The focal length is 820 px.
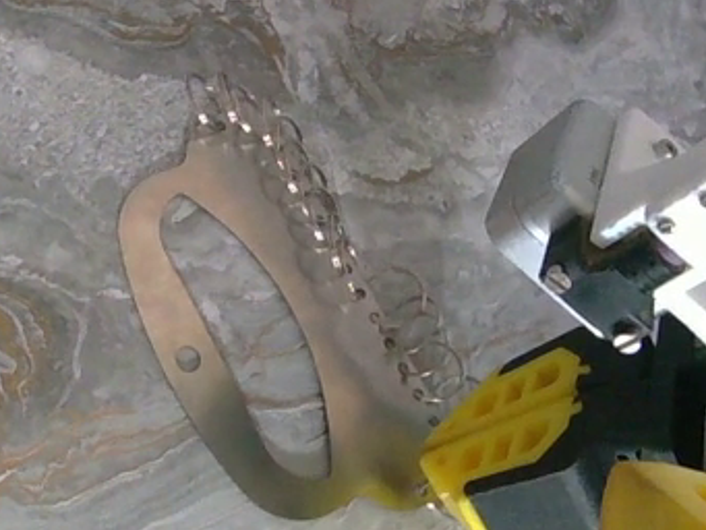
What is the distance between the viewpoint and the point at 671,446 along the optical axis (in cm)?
19.4

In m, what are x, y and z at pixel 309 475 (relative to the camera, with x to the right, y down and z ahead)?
(-0.014, 0.066, 0.262)

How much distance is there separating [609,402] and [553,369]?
30 millimetres

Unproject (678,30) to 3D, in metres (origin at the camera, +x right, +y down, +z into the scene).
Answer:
(0.186, -0.136, 0.484)

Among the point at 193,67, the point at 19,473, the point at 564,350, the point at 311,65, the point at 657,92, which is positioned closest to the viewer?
the point at 19,473

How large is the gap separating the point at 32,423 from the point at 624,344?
155 mm

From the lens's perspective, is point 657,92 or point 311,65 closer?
point 311,65

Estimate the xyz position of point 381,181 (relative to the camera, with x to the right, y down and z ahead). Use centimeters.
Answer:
(1.1, -3.3, 32.4)

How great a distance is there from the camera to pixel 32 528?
213 millimetres

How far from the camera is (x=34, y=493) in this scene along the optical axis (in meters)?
0.216

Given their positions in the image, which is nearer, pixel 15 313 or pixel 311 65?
pixel 15 313

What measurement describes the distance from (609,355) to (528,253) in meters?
0.064

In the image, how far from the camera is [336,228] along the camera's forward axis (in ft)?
0.996

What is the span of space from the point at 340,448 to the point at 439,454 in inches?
1.39

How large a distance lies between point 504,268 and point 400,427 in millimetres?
89

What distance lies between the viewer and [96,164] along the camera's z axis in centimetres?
26.2

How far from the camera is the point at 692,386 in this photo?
0.209m

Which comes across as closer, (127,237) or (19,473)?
(19,473)

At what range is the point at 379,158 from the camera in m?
0.328

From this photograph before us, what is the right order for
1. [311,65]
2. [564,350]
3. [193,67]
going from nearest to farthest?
[564,350]
[193,67]
[311,65]

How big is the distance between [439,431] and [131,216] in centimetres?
12.0

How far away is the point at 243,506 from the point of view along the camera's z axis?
0.247 m

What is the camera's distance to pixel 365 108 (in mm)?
334
